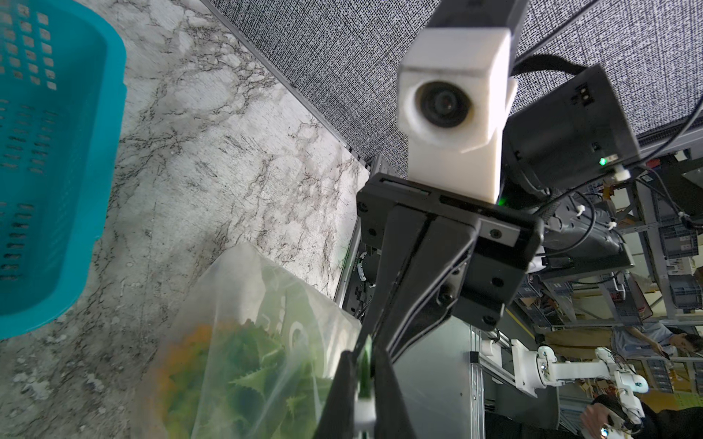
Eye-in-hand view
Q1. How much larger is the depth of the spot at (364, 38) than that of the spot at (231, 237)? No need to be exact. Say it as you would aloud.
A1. thirteen centimetres

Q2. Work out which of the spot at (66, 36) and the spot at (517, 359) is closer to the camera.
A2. the spot at (66, 36)

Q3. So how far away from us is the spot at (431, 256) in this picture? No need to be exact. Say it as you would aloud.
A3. eleven centimetres

